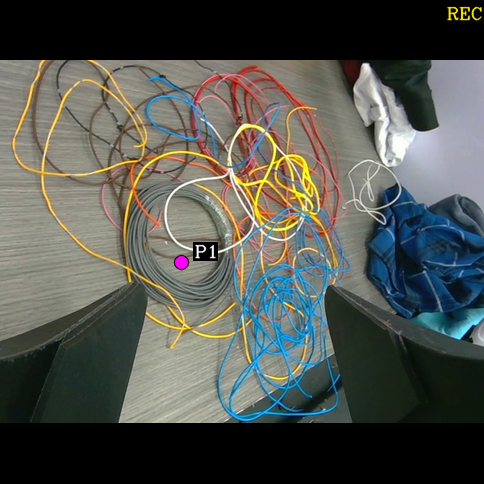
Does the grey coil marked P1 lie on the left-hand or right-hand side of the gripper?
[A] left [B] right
A
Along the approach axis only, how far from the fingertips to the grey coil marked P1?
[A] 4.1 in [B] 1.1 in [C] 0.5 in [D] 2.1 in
A
